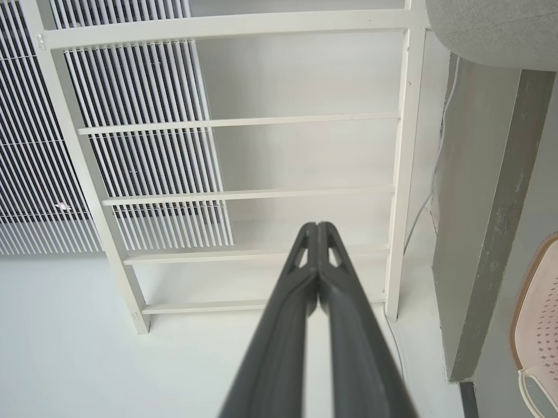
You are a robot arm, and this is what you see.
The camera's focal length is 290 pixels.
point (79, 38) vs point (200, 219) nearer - point (79, 38)
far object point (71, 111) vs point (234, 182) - point (234, 182)
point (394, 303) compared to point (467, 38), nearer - point (467, 38)
